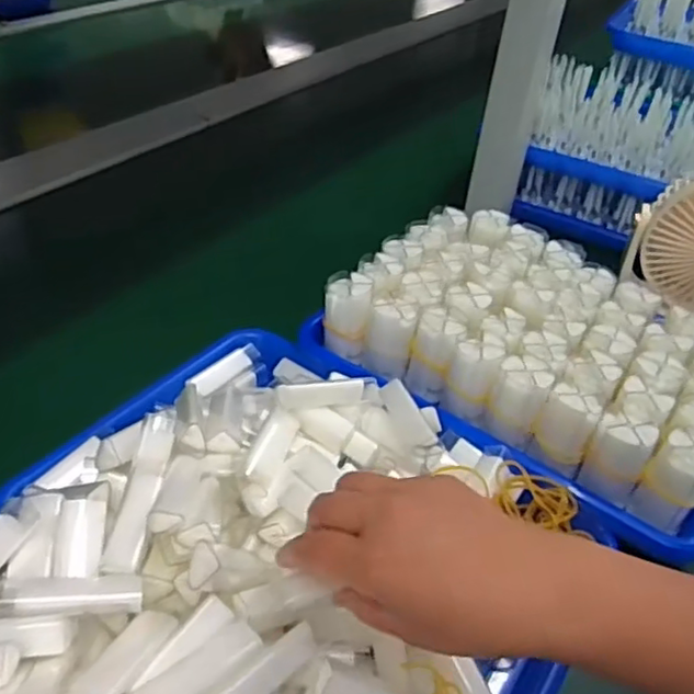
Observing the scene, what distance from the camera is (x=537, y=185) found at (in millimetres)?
790

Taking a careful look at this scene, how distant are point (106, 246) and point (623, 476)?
3.043ft

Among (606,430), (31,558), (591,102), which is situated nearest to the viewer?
(31,558)

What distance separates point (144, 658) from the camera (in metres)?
0.33

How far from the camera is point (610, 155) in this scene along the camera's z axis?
723 mm

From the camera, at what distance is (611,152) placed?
72.4cm

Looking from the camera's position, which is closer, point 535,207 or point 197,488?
point 197,488

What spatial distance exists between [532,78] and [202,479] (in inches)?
18.41

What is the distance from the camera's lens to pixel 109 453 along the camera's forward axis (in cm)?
40.5

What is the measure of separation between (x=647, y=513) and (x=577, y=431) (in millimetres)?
74

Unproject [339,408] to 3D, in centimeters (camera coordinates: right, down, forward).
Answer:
(-0.4, 4.0, 46.7)

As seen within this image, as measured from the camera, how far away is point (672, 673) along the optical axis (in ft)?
0.94

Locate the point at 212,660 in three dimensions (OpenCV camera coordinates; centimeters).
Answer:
(-6.2, 14.4, 33.0)

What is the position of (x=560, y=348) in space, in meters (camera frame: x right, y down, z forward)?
(0.154, 0.000, 0.493)

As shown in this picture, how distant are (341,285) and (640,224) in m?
0.28

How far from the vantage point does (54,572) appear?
13.97 inches

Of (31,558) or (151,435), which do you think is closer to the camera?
(31,558)

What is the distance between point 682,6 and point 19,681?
1036mm

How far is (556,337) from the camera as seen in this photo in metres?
0.50

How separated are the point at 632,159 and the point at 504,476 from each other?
0.44 m

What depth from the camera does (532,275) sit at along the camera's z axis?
57.3 cm

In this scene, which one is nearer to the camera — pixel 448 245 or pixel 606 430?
pixel 606 430

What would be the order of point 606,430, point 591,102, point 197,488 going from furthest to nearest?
point 591,102
point 606,430
point 197,488
